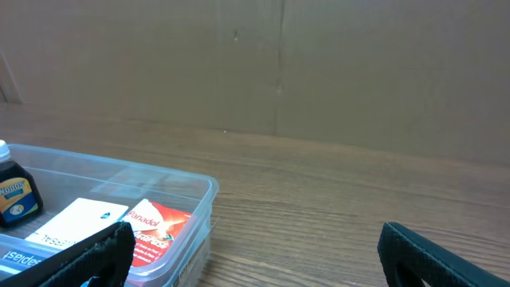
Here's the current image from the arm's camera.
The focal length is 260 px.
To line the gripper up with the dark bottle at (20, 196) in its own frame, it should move 12 in left and 5 in down.
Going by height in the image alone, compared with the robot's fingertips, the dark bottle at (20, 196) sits higher.
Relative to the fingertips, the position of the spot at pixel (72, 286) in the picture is lower.
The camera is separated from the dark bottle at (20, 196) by 13 in.
